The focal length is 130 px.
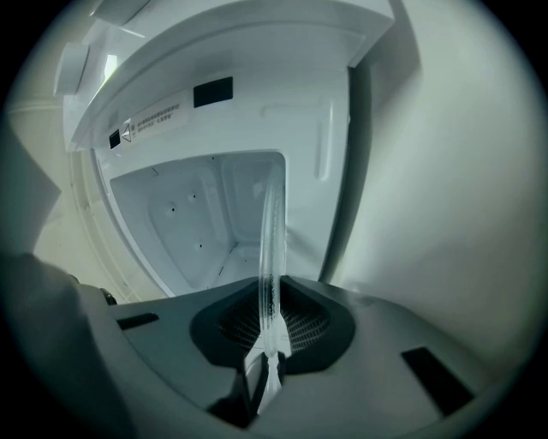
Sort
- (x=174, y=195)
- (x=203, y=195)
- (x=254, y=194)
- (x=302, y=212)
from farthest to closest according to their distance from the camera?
1. (x=254, y=194)
2. (x=203, y=195)
3. (x=174, y=195)
4. (x=302, y=212)

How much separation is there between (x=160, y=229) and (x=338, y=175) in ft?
0.743

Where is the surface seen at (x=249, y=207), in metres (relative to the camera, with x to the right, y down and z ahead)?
(-0.076, -0.029, 0.378)

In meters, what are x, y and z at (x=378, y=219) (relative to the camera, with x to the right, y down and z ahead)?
(0.059, 0.002, 0.062)

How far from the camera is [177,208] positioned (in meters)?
0.204

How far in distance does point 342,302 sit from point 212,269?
318mm

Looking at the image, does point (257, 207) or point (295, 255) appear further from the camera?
point (257, 207)

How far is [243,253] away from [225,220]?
11.8cm

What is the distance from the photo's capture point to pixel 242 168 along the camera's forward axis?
0.319m

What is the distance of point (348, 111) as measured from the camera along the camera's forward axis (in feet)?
0.151

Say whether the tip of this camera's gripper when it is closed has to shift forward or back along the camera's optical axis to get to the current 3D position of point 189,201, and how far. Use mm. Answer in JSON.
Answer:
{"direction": "forward", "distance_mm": 133}

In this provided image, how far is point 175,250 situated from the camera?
0.187m

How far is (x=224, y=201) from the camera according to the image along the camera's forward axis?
356mm

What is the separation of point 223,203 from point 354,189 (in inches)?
13.39

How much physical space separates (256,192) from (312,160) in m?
0.305

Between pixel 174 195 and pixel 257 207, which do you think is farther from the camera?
pixel 257 207

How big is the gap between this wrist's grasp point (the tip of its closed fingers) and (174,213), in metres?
0.201

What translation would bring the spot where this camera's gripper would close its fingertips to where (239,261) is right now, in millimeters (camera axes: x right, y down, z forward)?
(-103, 83, 271)

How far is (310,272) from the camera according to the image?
9.6 centimetres

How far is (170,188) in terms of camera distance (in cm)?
17.6

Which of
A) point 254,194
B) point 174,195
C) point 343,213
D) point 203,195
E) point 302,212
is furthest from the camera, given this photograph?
point 254,194

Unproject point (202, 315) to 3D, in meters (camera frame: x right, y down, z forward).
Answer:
(-0.037, 0.050, 0.051)

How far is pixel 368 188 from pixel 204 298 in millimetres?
119

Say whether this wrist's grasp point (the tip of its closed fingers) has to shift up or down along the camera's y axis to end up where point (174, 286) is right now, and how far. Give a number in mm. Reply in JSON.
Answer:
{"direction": "down", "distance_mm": 61}

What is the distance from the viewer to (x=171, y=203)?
0.186 m

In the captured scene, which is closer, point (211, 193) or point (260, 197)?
point (211, 193)

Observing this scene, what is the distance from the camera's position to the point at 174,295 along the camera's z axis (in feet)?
0.534
